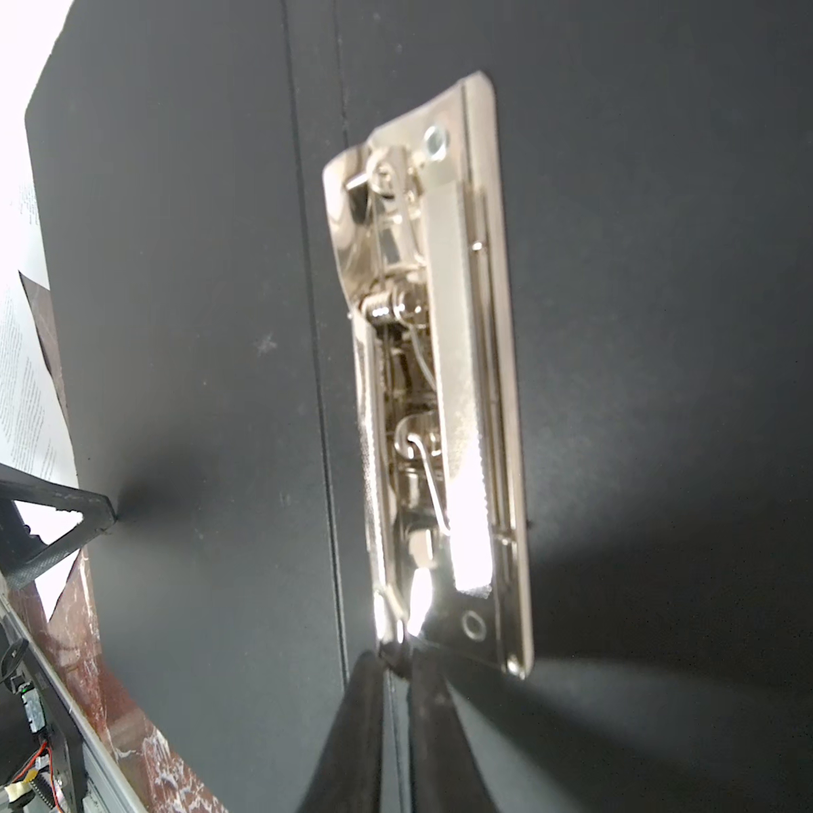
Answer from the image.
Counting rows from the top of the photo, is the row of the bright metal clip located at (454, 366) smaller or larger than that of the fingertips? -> Smaller.
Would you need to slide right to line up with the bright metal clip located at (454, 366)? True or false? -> True.
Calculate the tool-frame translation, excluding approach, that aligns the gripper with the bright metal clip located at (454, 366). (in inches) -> 0.5 right and 2.3 up
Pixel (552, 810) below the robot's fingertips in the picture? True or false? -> True.
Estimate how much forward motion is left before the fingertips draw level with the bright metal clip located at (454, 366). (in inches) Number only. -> 0.4
